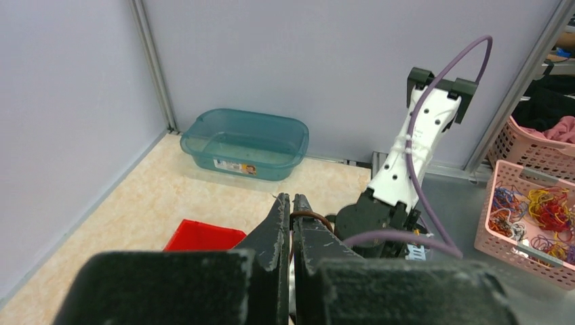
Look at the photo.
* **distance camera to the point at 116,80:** 0.804 m
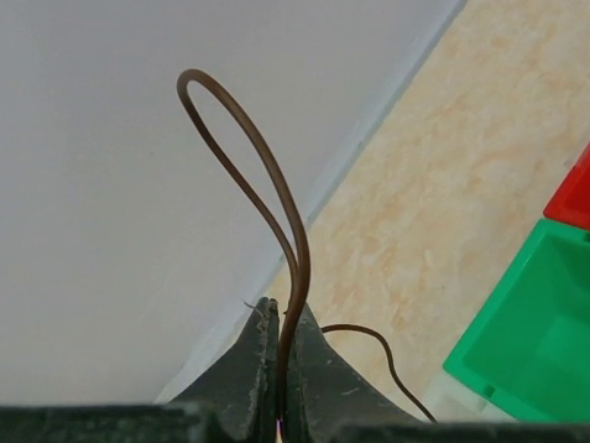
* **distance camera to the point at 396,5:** 0.635 m
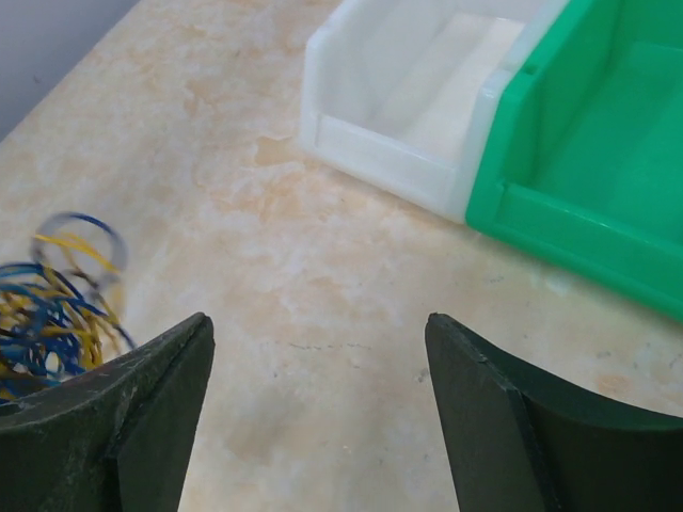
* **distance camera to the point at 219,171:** 0.355 m
